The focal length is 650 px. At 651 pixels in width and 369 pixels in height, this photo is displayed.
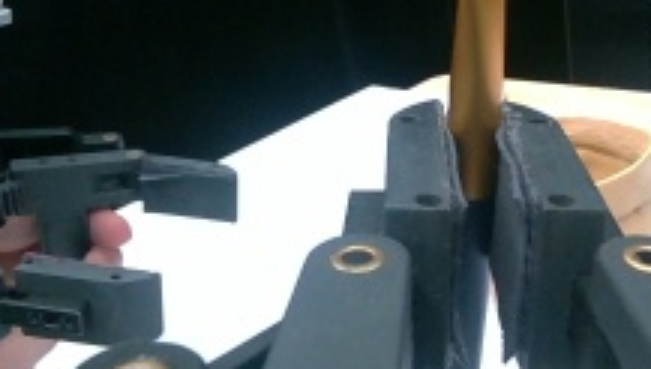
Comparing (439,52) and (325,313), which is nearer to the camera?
(325,313)

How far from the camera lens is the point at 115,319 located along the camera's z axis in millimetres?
197

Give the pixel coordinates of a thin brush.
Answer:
(478, 10)

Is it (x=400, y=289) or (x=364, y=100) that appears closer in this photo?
(x=400, y=289)

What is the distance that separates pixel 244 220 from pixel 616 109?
0.307 meters

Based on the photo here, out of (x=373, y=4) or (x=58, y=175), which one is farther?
(x=373, y=4)

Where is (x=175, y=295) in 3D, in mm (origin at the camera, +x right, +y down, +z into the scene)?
(-86, 65, 404)

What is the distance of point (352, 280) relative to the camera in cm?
6.8

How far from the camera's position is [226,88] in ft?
4.439

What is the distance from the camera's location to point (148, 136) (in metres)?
1.280

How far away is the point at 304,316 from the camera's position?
0.206 ft

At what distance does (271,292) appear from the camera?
0.377m

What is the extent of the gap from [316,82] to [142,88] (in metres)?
0.386

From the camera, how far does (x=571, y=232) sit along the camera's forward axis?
0.074 m

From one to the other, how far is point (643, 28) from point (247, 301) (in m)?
1.404

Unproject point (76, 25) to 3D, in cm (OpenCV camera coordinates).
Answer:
(-41.9, -27.3, 116.2)

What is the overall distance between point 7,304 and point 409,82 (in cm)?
146.7

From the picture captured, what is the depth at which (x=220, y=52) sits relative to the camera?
1329 mm
